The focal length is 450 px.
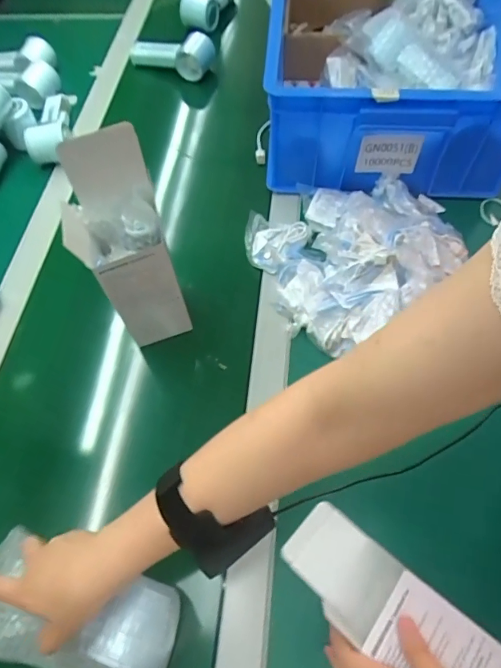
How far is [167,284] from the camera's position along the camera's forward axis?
1.504 ft

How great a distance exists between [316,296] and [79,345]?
529 mm

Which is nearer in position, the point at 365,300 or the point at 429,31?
the point at 365,300

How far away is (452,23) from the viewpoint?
0.719 m

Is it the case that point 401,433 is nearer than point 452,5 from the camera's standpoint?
Yes

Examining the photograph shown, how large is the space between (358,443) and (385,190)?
44.4 centimetres

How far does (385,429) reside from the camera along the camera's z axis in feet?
0.926

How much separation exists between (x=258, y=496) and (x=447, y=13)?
0.790 meters

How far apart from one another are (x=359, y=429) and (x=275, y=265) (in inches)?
13.43

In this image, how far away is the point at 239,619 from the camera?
42.7cm

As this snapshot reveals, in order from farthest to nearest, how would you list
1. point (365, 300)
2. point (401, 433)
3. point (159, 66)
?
1. point (159, 66)
2. point (365, 300)
3. point (401, 433)

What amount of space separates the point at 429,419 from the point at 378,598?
0.236 metres

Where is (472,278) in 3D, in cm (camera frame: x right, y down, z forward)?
(11.2, -2.8, 22.9)

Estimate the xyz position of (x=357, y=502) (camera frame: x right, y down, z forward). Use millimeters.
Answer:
(109, 173, 465)

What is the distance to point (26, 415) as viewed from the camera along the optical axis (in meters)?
0.817

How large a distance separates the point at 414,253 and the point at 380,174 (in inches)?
6.41

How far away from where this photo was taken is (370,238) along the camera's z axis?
21.32 inches

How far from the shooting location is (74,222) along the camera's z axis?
1.381 feet

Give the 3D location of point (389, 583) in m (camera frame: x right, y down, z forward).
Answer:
(0.127, 0.228, 0.415)

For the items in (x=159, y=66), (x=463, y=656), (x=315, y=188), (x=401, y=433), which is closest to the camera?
(x=401, y=433)

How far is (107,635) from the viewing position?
36.3 cm

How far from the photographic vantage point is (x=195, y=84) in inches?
32.16

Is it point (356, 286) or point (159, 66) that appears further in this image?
point (159, 66)
